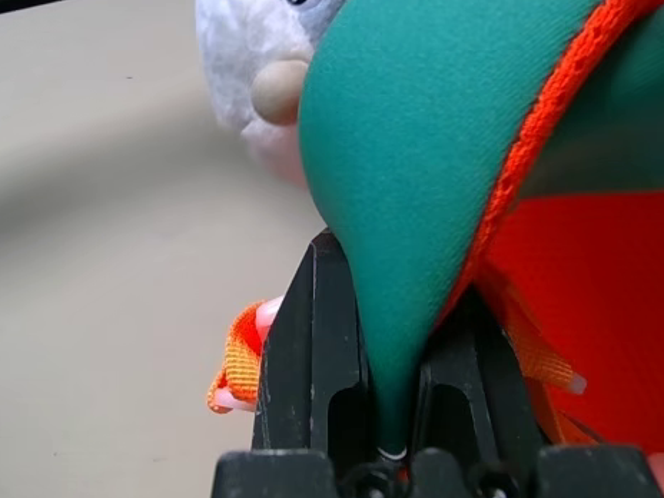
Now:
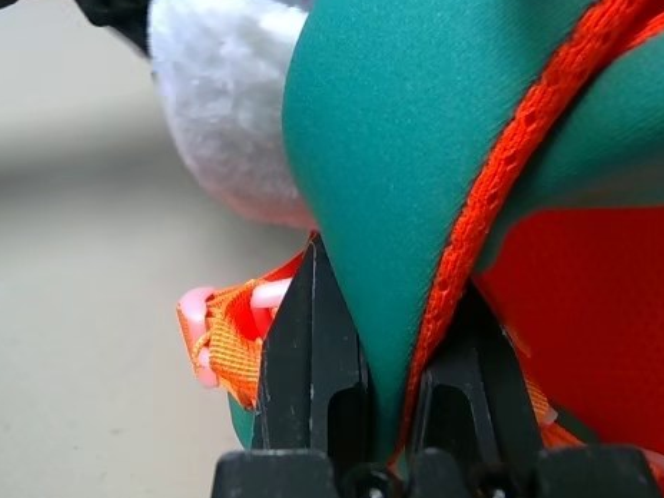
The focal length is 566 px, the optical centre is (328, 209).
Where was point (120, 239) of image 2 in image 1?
[151, 288]
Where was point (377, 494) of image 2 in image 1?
on the gripper
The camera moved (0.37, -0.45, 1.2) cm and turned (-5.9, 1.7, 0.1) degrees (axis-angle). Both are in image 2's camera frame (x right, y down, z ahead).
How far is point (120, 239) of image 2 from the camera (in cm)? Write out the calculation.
In image 1: (151, 288)
Lens distortion: small
Corrected for the turn = (151, 288) rotated by (5.9, -1.7, -0.1) degrees = (134, 230)
Disparity in x = 134 - 120 = 14 px
Pixels from centre = 134 - 328 = -194 px
Depth = (focal length * move right - pixels from centre * move ahead) / disparity = (566 * 0.37 - (-194) * 1.2) / 14 = (209.42 - (-232.8)) / 14 = 442.22 / 14 = 31.6 cm
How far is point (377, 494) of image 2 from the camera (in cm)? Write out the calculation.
In image 1: it moves with the camera, so can't triangulate
Depth by eye ≈ 6.4 cm
